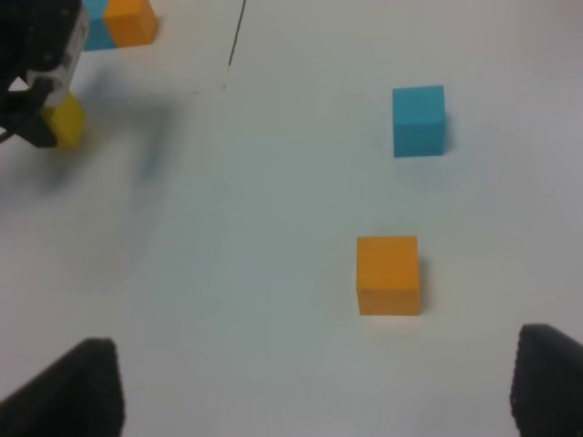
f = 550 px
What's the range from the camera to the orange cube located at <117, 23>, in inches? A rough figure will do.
The orange cube located at <117, 23> sits about 23 in away.
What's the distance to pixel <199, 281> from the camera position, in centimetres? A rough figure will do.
Estimated at 41 cm.
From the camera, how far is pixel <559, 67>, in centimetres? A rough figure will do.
About 50 cm.
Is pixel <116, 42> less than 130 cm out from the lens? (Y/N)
Y
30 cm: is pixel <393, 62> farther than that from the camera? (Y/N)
Y
